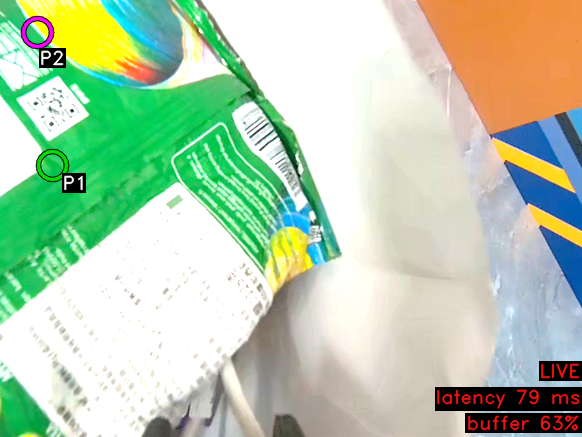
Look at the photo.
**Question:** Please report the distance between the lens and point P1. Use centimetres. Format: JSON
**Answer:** {"result_cm": 9.4}

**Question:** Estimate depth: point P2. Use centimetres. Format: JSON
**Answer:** {"result_cm": 9.9}

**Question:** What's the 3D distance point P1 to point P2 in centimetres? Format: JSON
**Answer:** {"result_cm": 3.6}

